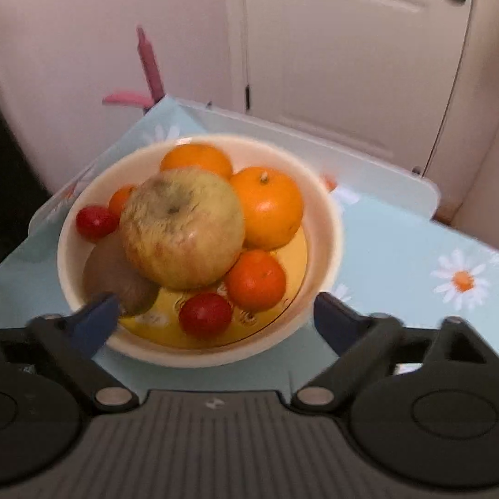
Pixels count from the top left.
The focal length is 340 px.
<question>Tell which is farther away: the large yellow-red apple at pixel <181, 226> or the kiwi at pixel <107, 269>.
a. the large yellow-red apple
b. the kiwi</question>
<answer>b</answer>
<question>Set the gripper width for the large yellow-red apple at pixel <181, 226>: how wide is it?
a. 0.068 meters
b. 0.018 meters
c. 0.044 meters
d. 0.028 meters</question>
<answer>a</answer>
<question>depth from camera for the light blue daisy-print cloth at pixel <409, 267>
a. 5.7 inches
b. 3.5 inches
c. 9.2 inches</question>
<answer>c</answer>
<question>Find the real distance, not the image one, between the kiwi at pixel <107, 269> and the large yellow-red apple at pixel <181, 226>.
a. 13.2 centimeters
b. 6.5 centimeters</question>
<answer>b</answer>
